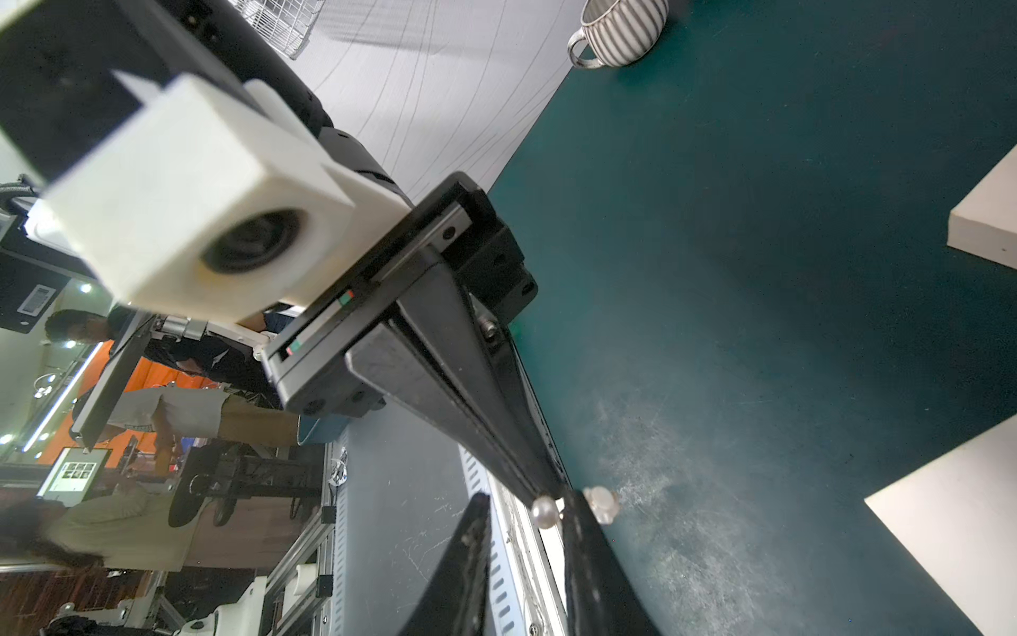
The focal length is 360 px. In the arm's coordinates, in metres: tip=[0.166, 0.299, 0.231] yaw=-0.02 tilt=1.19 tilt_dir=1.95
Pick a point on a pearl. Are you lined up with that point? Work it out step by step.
Pearl: at (544, 510)
Spot straight below the gripper: (541, 518)
Gap right in the picture ≈ 0.001 m
Gap up in the picture ≈ 0.002 m
Picture right, in the arm's axes = (cos(yaw), sin(yaw)) = (cos(-0.02), sin(-0.02)) = (1.000, -0.020)
Picture up, in the arm's axes = (-sin(yaw), cos(yaw)) = (0.020, 1.000)
Move = gap right * picture right + gap up * picture up = 0.001 * (1.000, -0.020) + 0.002 * (0.020, 1.000) = (0.001, 0.002) m
Target = tip + move = (0.166, 0.299) + (0.001, 0.002) = (0.167, 0.301) m
Distance to move = sqrt(0.001^2 + 0.002^2) = 0.002 m
Lined up (within 0.02 m)? 0.002 < 0.02, so yes
